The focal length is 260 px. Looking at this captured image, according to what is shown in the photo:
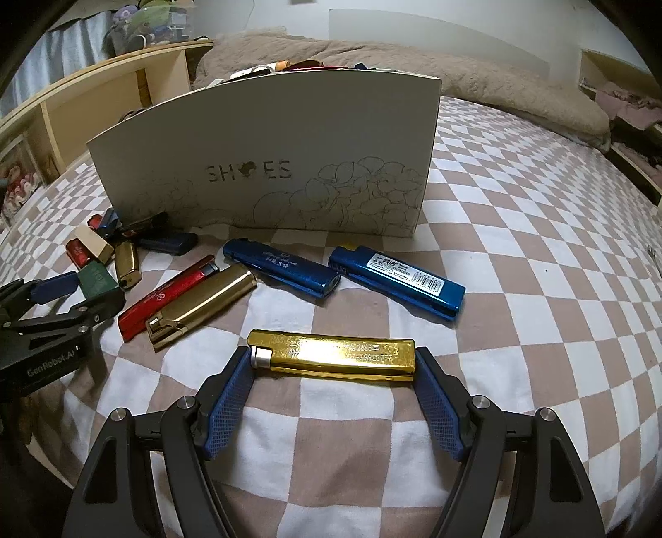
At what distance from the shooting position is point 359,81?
4.05 inches

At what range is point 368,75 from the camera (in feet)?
0.326

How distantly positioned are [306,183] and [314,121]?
43 millimetres

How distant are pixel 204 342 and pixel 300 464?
7.7cm

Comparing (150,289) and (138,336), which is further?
(150,289)

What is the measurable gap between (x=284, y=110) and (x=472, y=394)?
17.3 centimetres

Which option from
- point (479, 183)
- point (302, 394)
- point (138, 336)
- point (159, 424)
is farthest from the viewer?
point (479, 183)

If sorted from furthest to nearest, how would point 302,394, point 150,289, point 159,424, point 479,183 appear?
point 479,183, point 150,289, point 302,394, point 159,424

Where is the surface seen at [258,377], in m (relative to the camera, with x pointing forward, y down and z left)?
(0.106, 0.041, 0.033)

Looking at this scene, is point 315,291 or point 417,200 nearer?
point 315,291

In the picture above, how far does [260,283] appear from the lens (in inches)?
5.65

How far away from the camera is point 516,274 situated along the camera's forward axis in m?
0.137

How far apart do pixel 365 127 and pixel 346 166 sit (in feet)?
0.094

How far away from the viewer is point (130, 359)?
0.107 metres

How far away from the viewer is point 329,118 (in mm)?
122

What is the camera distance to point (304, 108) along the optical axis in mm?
118

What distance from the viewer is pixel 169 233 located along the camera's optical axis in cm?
17.6

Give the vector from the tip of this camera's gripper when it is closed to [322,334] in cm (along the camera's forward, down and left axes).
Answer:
(-1.0, -1.3, 0.6)

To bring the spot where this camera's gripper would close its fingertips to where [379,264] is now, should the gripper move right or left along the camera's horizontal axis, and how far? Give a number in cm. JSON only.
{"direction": "right", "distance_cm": 2.3}

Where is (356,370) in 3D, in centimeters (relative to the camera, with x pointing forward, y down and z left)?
(10.2, 3.6, -0.9)

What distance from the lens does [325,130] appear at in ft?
0.420

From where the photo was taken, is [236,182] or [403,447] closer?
[403,447]

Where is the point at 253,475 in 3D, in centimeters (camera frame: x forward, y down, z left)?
(7.4, 7.2, 3.1)

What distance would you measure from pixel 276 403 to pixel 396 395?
0.161 feet

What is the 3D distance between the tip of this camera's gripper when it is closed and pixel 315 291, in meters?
0.035

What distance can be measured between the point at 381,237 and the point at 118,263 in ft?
0.680

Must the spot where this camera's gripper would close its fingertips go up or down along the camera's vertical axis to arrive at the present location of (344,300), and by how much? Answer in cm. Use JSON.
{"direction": "up", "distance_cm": 2.8}
